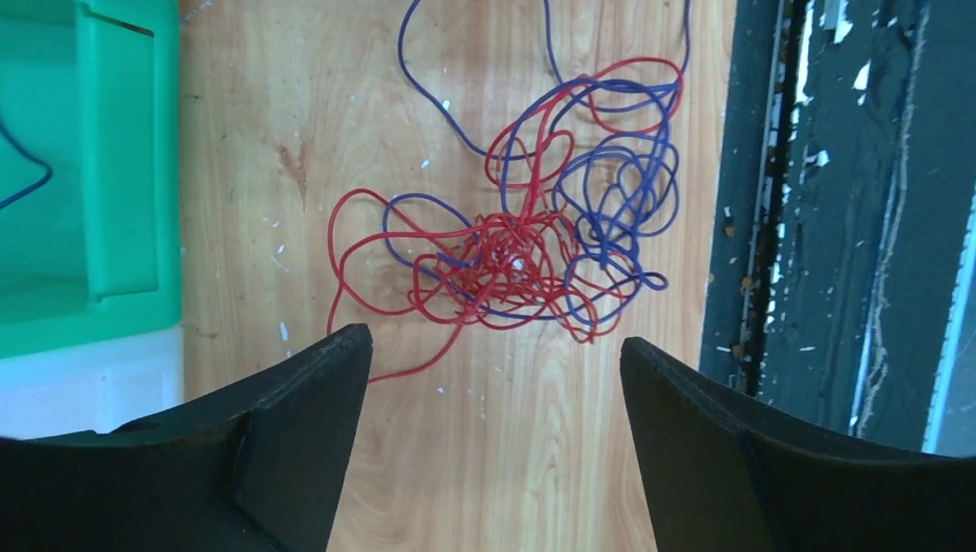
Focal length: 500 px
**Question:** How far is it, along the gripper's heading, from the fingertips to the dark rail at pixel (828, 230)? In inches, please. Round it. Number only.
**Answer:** 5

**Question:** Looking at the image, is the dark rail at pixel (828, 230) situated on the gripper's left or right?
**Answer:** right

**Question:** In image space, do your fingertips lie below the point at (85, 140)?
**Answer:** yes

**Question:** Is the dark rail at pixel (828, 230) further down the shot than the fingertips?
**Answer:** no

